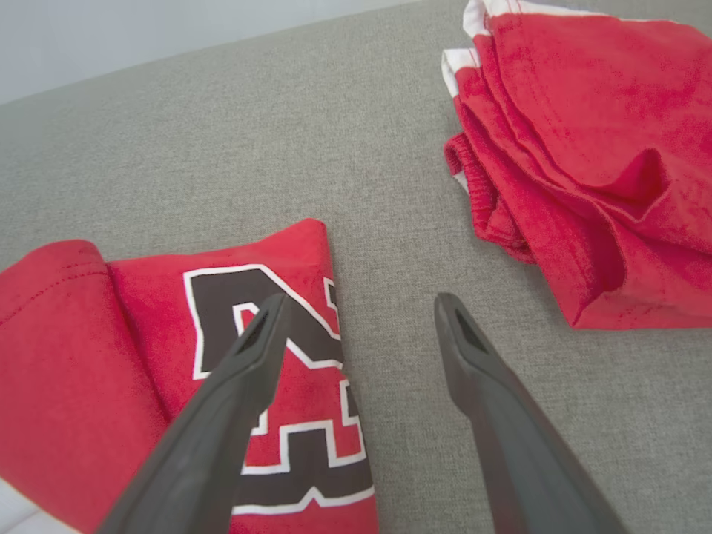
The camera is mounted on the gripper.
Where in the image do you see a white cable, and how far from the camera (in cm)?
I don't see a white cable.

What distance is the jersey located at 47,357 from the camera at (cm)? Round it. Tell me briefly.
Roughly 14 cm.

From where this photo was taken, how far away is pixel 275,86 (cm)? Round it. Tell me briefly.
The camera is 27 cm from pixel 275,86.

